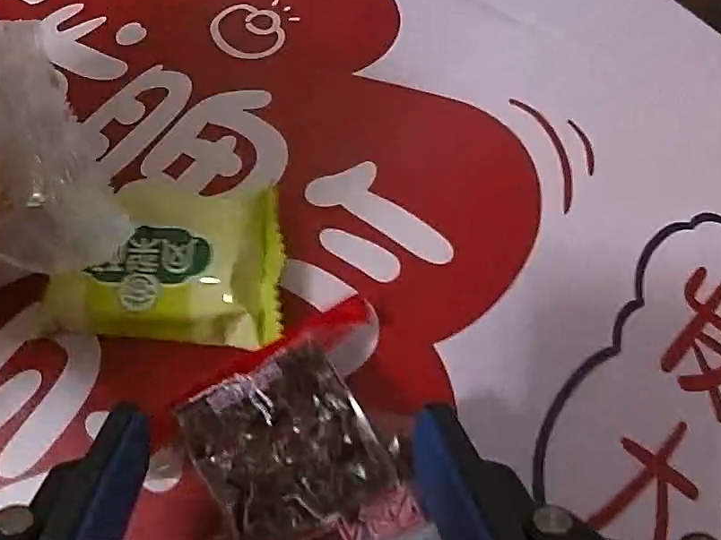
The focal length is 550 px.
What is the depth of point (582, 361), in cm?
14.5
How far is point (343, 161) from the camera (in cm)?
17.3
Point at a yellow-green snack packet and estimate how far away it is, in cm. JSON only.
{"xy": [196, 272], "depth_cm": 14.1}
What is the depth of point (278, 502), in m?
0.11
